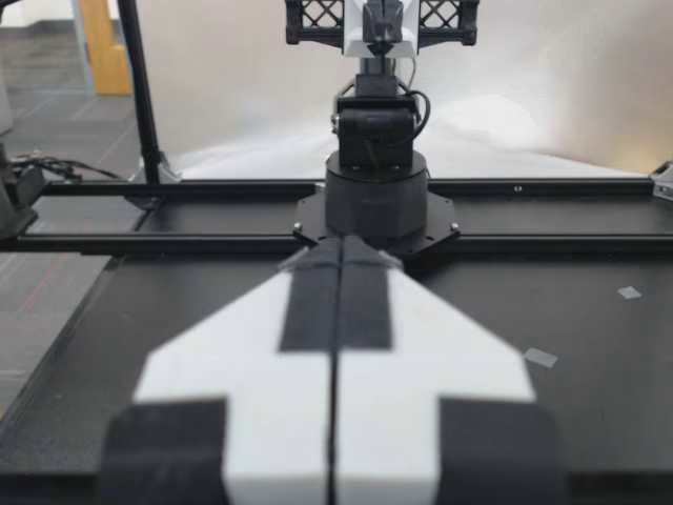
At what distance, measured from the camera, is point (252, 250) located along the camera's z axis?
835mm

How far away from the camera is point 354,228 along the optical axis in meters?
0.757

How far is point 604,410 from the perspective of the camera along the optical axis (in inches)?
22.17

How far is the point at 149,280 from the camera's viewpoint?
78.4cm

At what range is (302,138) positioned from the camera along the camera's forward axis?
1025 millimetres

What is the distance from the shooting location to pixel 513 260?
2.618ft

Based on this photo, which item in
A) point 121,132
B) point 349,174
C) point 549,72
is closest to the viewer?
point 349,174

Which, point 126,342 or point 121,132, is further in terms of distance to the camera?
point 121,132

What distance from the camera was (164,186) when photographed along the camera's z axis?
39.24 inches

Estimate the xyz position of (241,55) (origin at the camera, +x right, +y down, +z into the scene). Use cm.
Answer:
(-13.4, -30.0, 97.2)

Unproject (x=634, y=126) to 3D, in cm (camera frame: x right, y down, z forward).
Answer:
(45.3, -20.3, 100.6)

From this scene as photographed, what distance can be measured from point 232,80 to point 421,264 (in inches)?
16.51

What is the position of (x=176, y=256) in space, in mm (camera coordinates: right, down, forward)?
(-196, -7, 835)

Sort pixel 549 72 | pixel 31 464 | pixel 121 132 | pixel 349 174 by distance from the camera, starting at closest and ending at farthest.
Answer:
pixel 31 464
pixel 349 174
pixel 549 72
pixel 121 132

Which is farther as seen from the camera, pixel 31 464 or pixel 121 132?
pixel 121 132

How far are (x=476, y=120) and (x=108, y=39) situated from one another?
151.44 inches

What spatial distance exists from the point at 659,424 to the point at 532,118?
0.597m

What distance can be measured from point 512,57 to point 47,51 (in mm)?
5490

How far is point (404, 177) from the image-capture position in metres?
0.719

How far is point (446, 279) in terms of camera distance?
0.762m

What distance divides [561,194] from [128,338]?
62.3 cm

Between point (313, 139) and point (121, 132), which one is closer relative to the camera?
point (313, 139)

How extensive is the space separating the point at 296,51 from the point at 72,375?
56.5cm
